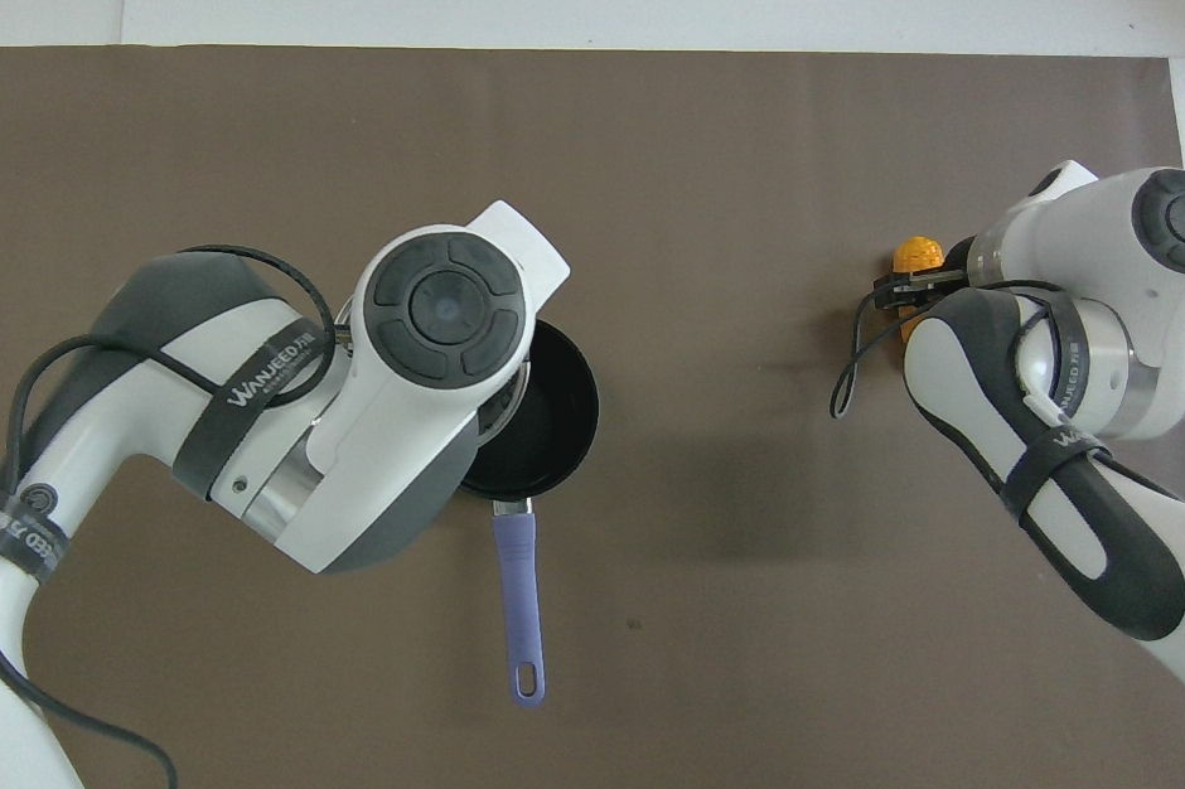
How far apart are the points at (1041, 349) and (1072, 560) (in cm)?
14.2
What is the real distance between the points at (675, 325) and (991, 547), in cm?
38.2
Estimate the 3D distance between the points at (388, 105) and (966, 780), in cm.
89.2
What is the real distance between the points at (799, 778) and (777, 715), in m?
0.060
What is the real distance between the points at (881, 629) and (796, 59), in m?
0.601
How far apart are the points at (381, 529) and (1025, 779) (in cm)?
78.3
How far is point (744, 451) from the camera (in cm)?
87.7
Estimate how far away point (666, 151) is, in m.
0.922
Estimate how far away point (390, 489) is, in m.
0.381
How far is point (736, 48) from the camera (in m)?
0.935
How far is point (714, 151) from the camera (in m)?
0.920
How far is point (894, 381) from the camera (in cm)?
88.7
